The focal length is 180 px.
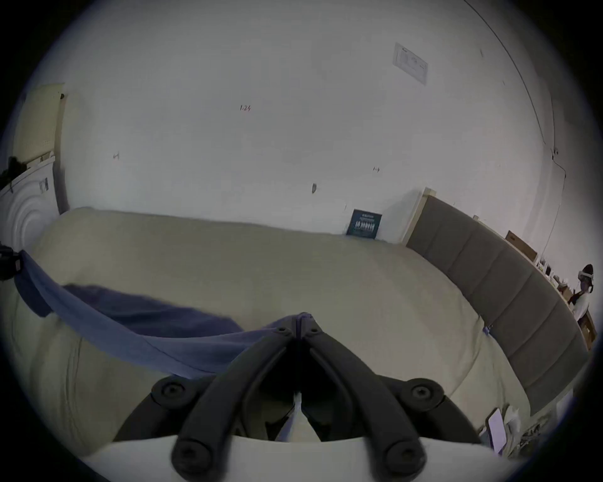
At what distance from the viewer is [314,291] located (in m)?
0.450

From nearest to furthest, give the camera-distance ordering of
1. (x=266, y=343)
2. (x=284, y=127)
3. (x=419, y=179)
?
(x=266, y=343)
(x=284, y=127)
(x=419, y=179)

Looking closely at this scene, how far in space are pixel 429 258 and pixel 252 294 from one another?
79.0cm

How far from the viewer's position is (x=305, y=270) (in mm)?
528

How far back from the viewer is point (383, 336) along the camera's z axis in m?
0.349

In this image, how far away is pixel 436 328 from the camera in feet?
1.220

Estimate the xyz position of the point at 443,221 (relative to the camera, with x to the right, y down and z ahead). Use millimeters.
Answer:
(663, -94, 659)

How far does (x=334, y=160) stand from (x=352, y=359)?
0.751 meters

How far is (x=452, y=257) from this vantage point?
584 mm

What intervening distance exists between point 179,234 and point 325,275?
521 mm

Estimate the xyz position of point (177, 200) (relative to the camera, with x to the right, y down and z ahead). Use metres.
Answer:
(-0.549, -0.181, 0.656)

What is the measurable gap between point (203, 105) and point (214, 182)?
0.325 m

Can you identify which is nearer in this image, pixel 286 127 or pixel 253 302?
pixel 253 302

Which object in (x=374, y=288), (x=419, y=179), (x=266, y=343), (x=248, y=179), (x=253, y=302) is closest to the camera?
(x=266, y=343)

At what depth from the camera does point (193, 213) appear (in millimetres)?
697

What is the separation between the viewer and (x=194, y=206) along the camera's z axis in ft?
2.255

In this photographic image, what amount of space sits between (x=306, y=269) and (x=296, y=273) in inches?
1.64

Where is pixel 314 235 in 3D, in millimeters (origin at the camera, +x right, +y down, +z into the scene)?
(57, -27, 776)

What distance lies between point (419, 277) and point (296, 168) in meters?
0.663

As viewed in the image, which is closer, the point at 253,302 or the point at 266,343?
the point at 266,343

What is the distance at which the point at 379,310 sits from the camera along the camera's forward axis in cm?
42.3

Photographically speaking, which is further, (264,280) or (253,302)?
(264,280)

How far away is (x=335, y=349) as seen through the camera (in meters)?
0.072
